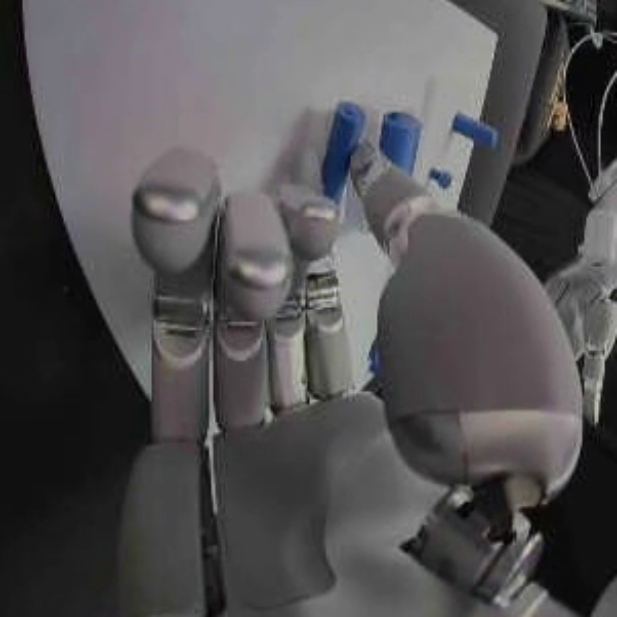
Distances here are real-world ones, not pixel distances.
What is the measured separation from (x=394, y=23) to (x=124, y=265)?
17.2 cm

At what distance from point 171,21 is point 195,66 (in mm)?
16

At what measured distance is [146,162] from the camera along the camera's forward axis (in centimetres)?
8.8

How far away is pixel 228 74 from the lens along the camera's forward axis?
8.7 cm

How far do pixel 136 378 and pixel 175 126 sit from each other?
0.10m

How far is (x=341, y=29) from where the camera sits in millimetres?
102

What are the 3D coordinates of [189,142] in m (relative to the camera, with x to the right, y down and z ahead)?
(-0.048, -0.049, 0.093)

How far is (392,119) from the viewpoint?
12.3 cm

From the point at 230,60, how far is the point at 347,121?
0.06 meters

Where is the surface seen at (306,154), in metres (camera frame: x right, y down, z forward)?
(-0.002, -0.062, 0.130)

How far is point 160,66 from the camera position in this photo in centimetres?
7.2

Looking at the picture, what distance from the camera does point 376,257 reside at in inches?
9.06

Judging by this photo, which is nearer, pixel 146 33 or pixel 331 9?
pixel 146 33

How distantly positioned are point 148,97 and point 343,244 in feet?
0.46

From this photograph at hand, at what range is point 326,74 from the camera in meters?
0.11

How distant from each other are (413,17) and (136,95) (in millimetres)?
158

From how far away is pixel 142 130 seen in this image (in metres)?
0.08

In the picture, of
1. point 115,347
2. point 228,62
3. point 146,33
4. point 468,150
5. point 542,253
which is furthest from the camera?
point 542,253

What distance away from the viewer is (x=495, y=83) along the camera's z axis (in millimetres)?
246

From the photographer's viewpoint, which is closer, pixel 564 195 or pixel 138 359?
pixel 138 359

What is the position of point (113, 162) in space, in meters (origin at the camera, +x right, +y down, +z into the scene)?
(-0.071, -0.037, 0.079)

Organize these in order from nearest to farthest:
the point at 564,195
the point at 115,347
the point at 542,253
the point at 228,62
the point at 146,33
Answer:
1. the point at 146,33
2. the point at 228,62
3. the point at 115,347
4. the point at 542,253
5. the point at 564,195

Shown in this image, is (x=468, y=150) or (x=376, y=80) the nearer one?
(x=376, y=80)
